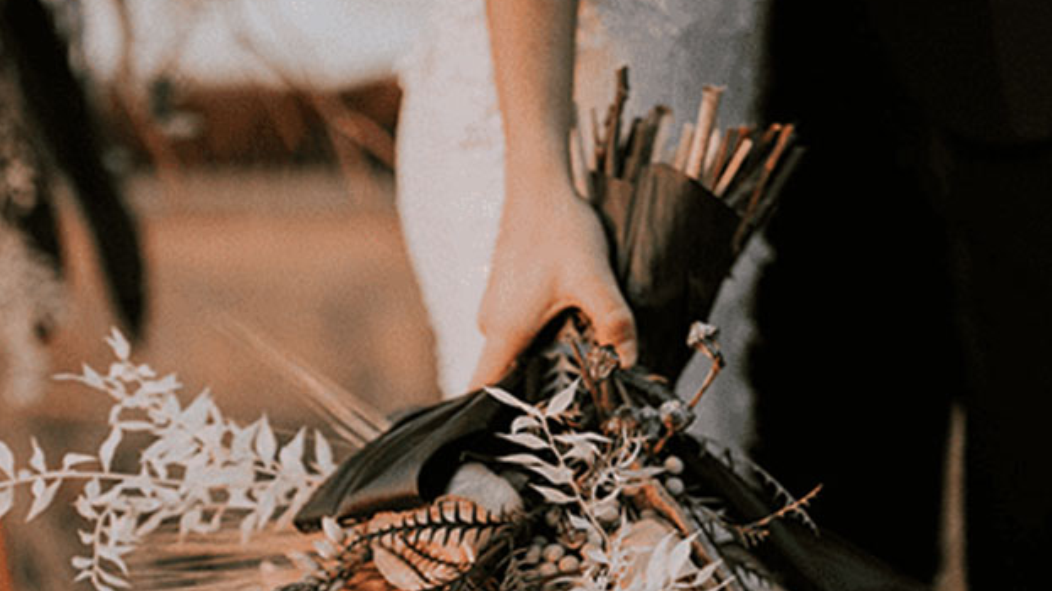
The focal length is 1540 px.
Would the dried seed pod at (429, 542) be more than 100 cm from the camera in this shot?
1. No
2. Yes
1
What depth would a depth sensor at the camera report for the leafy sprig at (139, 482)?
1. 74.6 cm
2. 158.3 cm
1
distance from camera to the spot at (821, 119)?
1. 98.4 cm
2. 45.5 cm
1
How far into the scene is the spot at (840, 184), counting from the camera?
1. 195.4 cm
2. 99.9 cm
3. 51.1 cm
2
